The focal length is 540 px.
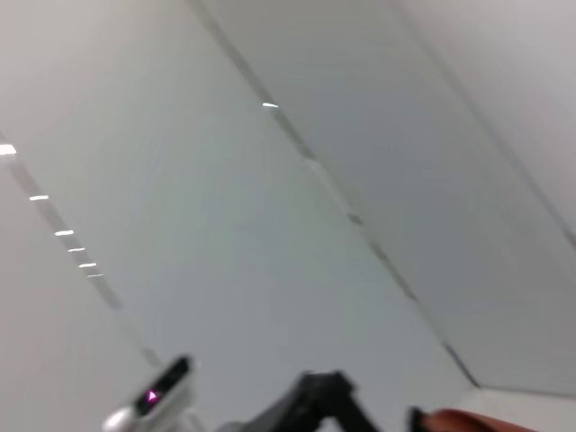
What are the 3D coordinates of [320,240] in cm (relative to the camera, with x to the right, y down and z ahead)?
(4.6, 4.0, 92.8)

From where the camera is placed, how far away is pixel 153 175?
0.889 metres

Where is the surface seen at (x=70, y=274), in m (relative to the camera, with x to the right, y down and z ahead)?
(-0.339, 0.087, 0.832)

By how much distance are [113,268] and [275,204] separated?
0.913 feet

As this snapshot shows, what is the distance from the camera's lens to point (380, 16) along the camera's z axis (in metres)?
0.637

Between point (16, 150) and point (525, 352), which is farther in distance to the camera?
point (16, 150)

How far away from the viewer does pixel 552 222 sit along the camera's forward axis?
589mm

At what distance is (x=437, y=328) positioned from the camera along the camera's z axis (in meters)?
0.906

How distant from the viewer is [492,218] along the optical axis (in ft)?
2.159

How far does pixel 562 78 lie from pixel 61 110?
72.4 cm

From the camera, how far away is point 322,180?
948 millimetres

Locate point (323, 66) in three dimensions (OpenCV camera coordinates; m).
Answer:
(0.042, -0.217, 0.782)

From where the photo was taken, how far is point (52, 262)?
830 millimetres

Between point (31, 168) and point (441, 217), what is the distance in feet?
2.031

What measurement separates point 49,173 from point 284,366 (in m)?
0.478

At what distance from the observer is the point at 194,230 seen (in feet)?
2.904

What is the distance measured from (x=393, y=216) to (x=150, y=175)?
1.298ft

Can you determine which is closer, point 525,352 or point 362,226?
point 525,352

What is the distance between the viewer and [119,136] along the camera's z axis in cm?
89.0

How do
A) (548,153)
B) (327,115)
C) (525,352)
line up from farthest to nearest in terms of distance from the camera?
(327,115)
(525,352)
(548,153)

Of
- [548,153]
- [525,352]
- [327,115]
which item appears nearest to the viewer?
[548,153]

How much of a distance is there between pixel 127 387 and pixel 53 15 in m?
0.613

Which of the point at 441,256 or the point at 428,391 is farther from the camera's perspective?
the point at 428,391
